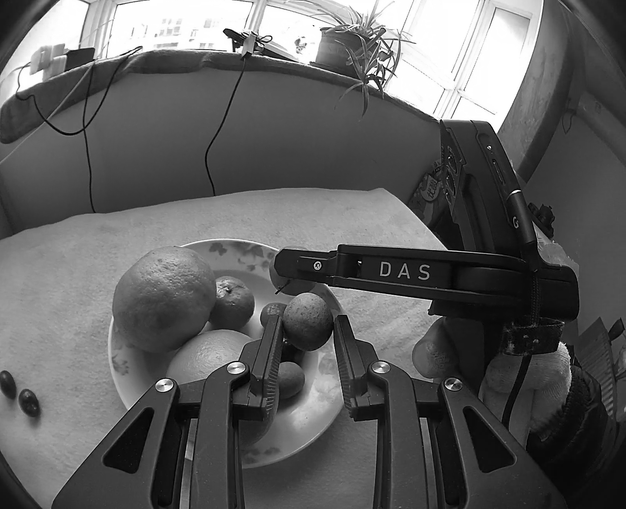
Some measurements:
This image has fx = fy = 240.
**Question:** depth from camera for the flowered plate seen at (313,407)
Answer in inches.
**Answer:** 5.3

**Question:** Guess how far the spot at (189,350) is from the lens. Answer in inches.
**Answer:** 4.1

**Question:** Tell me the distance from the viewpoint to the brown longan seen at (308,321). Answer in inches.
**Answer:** 4.6

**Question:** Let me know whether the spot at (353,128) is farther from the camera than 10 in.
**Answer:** Yes.

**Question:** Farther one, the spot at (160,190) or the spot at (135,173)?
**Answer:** spot at (160,190)

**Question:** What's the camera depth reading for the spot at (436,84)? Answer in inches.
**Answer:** 49.9

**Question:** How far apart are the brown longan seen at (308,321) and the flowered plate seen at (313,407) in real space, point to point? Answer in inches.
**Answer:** 2.7

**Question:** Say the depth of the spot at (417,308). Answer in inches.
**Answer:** 9.9

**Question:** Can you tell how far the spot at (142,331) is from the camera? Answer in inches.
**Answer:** 3.9

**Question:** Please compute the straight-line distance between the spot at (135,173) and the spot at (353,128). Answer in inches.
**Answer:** 17.6

